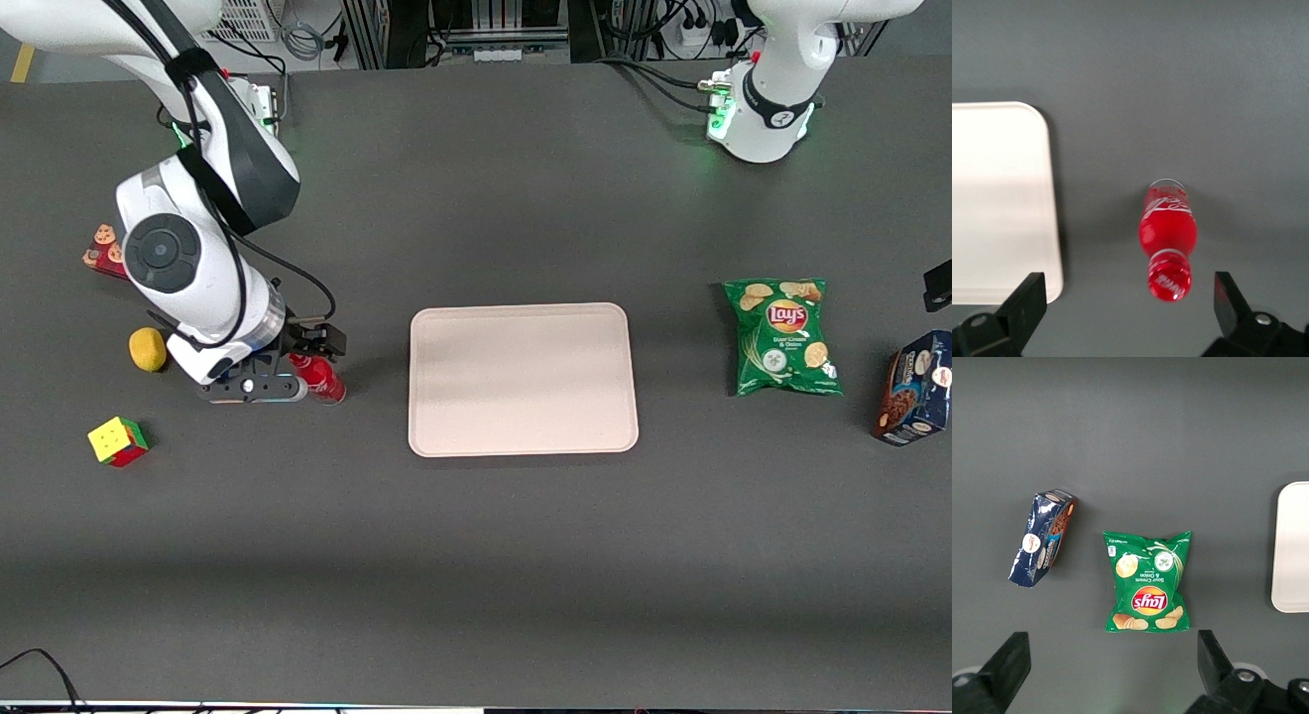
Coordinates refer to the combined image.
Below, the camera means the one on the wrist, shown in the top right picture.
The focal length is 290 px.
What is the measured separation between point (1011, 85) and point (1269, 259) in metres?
0.391

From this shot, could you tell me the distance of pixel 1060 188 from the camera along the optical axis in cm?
36.8

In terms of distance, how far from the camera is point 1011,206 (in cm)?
37.6

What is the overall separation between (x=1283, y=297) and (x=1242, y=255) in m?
0.086

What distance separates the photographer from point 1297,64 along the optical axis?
0.317 meters

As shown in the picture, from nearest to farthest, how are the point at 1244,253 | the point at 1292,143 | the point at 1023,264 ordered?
1. the point at 1292,143
2. the point at 1244,253
3. the point at 1023,264

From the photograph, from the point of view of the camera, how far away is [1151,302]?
392 mm

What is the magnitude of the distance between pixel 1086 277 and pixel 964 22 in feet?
1.134

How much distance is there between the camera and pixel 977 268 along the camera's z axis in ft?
1.306

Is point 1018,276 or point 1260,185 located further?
point 1018,276

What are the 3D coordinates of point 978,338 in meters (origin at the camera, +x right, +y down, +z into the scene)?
(-0.046, 0.048, 0.088)

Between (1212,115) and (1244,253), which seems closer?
(1212,115)

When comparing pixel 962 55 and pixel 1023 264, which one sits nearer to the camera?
pixel 962 55

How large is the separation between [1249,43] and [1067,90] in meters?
0.216

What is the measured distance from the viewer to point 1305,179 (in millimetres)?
343

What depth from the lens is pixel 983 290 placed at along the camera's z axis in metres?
0.405

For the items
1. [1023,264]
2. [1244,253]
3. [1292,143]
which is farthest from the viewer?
[1023,264]

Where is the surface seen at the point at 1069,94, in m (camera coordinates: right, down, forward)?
(-0.072, -0.100, 0.344)

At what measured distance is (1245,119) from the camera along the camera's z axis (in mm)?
334

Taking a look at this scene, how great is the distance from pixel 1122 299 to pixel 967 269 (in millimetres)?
216

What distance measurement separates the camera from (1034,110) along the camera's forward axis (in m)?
0.346

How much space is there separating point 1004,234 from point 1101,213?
13.2 centimetres

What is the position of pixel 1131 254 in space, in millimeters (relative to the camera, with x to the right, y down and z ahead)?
(2, 101, 380)
